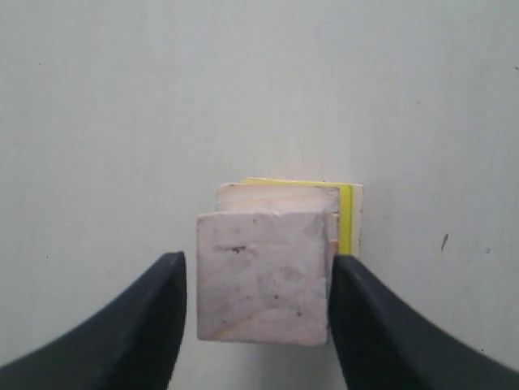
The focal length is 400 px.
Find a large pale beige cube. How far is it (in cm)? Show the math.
Location: (262, 259)
Edges: (263, 211), (263, 342)
Size in the image = 342 - 211 = 131 px
True size ≈ 3.7 cm
Distance = focal length · true size / size in the image = 400 · 3.7 / 131 = 11.3 cm
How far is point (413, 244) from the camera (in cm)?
32.5
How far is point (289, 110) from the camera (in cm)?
35.2
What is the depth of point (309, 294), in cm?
11.3
